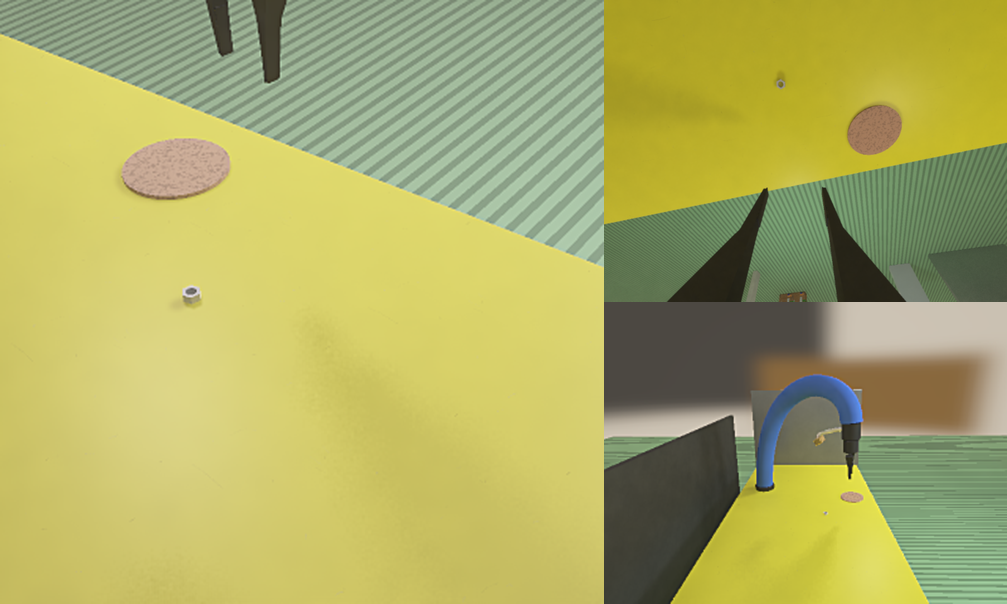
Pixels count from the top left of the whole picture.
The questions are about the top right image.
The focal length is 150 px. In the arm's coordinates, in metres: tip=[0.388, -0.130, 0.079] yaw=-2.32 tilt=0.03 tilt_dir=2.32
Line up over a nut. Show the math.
Nut: at (778, 85)
Going straight down, the gripper lands at: (798, 132)
Error right in the image ≈ -0.030 m
Error up in the image ≈ 0.084 m
Image right, in the arm's axes = (cos(yaw), sin(yaw)) = (cos(-2.32), sin(-2.32)) = (-0.681, -0.732)
Image up, in the arm's axes = (-sin(yaw), cos(yaw)) = (0.732, -0.681)
Move = error right × image right + error up × image up = -0.030 × (-0.681, -0.732) + 0.084 × (0.732, -0.681) = (0.082, -0.035) m
Target = tip + move = (0.388, -0.130) + (0.082, -0.035) = (0.470, -0.165) m
Distance to move = √(0.082² + (-0.035)²) = 0.089 m
Already lined up (within 0.02 m)? 0.089 ≥ 0.02, so no
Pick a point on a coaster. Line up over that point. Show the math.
Coaster: at (874, 129)
Going straight down, the gripper lands at: (798, 132)
Error right in the image ≈ 0.141 m
Error up in the image ≈ 0.006 m
Image right, in the arm's axes = (cos(yaw), sin(yaw)) = (cos(-2.32), sin(-2.32)) = (-0.681, -0.732)
Image up, in the arm's axes = (-sin(yaw), cos(yaw)) = (0.732, -0.681)
Move = error right × image right + error up × image up = 0.141 × (-0.681, -0.732) + 0.006 × (0.732, -0.681) = (-0.092, -0.107) m
Target = tip + move = (0.388, -0.130) + (-0.092, -0.107) = (0.296, -0.237) m
Distance to move = √((-0.092)² + (-0.107)²) = 0.141 m
Already lined up (within 0.02 m)? 0.141 ≥ 0.02, so no
